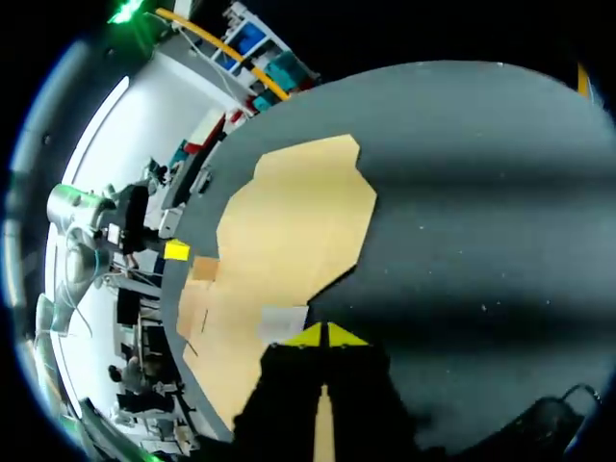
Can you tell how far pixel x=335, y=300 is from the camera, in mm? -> Looks like 155 millimetres.
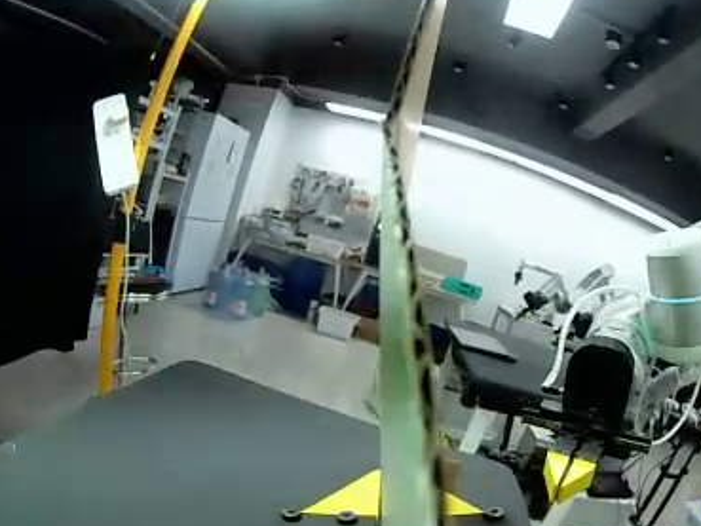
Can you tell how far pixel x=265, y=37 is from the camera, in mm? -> Looks like 4296 millimetres.
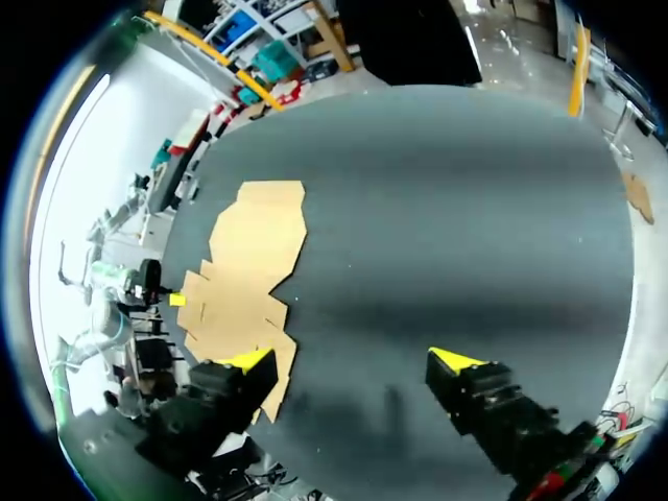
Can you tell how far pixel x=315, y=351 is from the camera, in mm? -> Looks like 256 millimetres.
